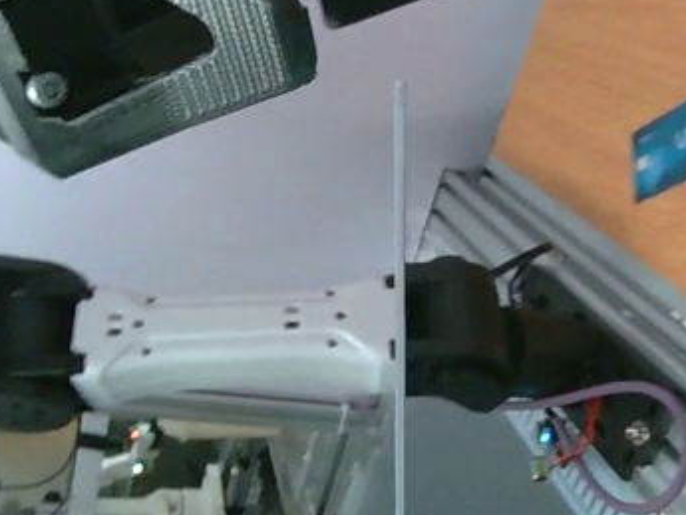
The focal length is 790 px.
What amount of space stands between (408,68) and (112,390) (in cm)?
43.8

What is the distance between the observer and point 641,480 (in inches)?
18.25

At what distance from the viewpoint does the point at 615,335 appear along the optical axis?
0.511 metres

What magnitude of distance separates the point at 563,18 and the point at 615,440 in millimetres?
356

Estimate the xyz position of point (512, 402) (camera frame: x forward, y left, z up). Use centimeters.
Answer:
(52.6, -11.6, -9.9)

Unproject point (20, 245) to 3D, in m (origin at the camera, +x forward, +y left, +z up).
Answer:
(0.752, 0.300, 0.010)

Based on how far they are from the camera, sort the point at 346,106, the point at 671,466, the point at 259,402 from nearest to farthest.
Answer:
the point at 671,466 < the point at 346,106 < the point at 259,402

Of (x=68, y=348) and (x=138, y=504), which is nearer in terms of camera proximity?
(x=68, y=348)

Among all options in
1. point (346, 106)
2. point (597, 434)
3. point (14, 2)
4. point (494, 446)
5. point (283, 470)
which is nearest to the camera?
point (14, 2)

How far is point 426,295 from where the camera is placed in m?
0.477

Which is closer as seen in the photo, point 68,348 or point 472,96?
point 68,348

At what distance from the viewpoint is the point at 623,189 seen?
537mm

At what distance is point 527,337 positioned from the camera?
1.636 feet

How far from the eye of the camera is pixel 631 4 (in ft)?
1.836

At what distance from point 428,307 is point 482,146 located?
378mm

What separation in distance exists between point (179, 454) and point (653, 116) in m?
1.184

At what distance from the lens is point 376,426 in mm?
866

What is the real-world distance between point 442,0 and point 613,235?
1.019ft

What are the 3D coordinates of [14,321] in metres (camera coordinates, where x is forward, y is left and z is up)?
(0.465, 0.190, -0.037)

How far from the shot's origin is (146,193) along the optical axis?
0.755m

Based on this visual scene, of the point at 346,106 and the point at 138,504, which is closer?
the point at 346,106

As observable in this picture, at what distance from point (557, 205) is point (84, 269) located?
455 mm

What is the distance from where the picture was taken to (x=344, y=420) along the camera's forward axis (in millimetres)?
877
